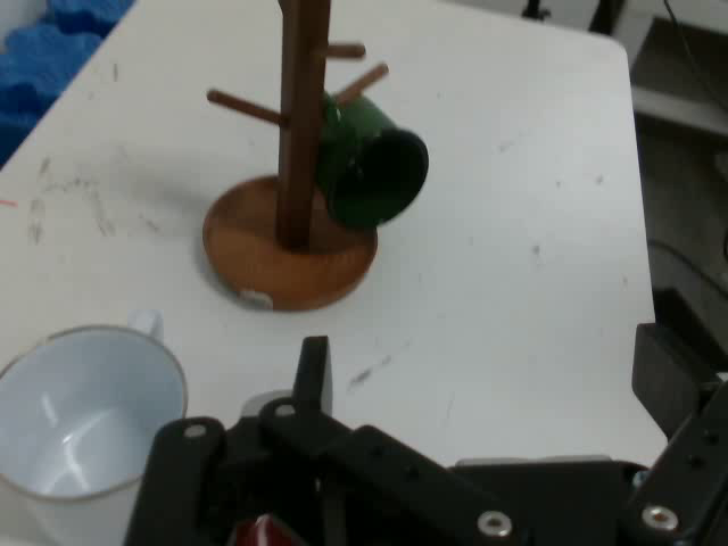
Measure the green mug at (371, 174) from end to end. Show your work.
Actual span ≈ 9.4 cm
Endpoints: (365, 229), (379, 109)
Apparent span = √((379 - 365)² + (229 - 109)²) = 121 px
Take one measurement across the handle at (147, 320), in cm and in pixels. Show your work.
Actual span ≈ 2.1 cm
Endpoints: (132, 314), (162, 327)
Apparent span = √((162 - 132)² + (327 - 314)²) = 33 px
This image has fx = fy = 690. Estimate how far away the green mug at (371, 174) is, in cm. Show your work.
Distance from the camera = focal length × actual span / apparent span = 690 × 9.4 / 121 = 53.6 cm
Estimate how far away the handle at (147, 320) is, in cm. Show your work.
Distance from the camera = focal length × actual span / apparent span = 690 × 2.1 / 33 = 43.9 cm
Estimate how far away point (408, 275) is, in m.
0.597
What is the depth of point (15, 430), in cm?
39.3
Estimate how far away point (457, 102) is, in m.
0.766
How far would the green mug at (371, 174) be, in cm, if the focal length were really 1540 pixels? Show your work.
Distance from the camera = focal length × actual span / apparent span = 1540 × 9.4 / 121 = 119.6 cm
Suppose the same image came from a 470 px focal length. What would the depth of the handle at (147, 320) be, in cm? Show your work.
Distance from the camera = focal length × actual span / apparent span = 470 × 2.1 / 33 = 29.9 cm
